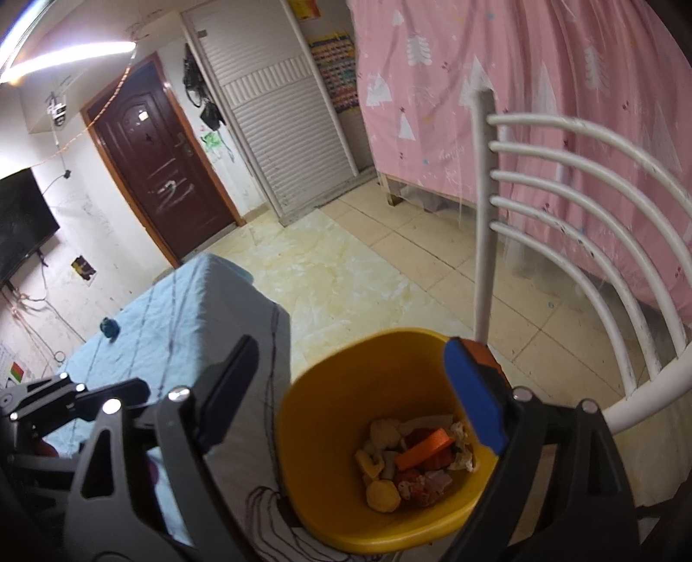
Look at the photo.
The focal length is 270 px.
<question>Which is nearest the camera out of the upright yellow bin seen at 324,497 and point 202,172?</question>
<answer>upright yellow bin seen at 324,497</answer>
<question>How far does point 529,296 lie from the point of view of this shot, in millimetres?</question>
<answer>911</answer>
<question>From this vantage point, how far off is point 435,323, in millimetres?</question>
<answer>1006</answer>
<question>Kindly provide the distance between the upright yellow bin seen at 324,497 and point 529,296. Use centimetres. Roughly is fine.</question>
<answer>104</answer>
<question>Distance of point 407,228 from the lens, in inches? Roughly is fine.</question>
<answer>60</answer>
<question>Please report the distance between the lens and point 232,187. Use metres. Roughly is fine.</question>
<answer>2.27</answer>
